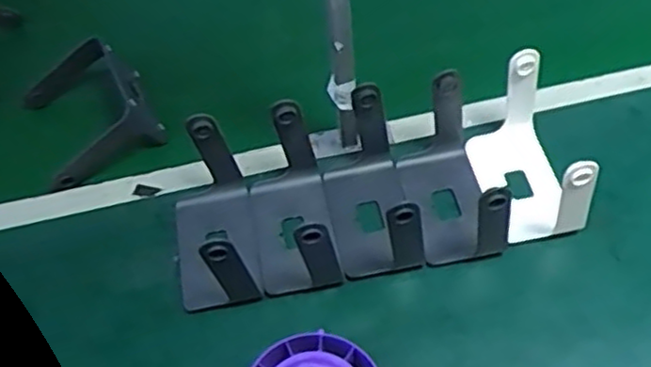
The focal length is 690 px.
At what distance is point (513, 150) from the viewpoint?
2.691 feet

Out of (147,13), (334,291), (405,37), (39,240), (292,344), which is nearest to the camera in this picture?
(292,344)

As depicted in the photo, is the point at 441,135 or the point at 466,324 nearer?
the point at 466,324

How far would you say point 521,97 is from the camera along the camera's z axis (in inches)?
32.27

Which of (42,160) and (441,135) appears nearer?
(441,135)

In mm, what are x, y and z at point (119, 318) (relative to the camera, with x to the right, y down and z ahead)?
(-220, 144, 741)

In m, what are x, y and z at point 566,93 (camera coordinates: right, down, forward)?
(0.303, -0.113, 0.870)

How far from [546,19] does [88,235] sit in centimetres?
67.9

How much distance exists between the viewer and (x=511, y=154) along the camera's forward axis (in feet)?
2.69

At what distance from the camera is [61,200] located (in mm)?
832

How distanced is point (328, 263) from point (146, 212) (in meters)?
0.23

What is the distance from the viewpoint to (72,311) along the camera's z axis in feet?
2.49

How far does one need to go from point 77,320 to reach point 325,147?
345 millimetres

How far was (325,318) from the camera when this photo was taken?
0.71m

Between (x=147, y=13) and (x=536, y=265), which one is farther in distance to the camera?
(x=147, y=13)

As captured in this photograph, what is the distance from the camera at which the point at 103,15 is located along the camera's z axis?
1.22 m

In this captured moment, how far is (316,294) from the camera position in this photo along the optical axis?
0.73 metres

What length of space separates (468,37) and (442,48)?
0.04 m

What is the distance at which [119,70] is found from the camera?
36.44 inches

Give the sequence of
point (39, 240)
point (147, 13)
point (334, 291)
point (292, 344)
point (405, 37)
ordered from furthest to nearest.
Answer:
point (147, 13)
point (405, 37)
point (39, 240)
point (334, 291)
point (292, 344)

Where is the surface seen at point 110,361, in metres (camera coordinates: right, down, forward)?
(-0.221, 0.183, 0.713)

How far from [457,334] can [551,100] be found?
0.34 m

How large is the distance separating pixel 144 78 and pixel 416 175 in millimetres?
399
